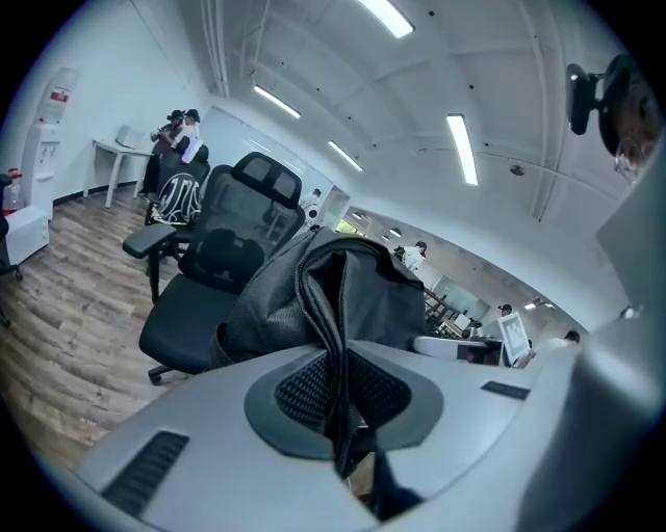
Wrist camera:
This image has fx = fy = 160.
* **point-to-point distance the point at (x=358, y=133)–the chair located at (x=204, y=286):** 5.0m.
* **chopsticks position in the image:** No chopsticks in view.
